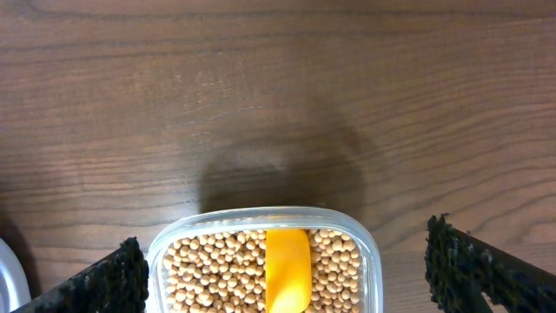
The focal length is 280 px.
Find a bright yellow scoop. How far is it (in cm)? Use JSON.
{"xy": [288, 252], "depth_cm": 18.8}
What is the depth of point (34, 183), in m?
0.256
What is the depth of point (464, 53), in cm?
23.2
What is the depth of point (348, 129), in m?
0.243
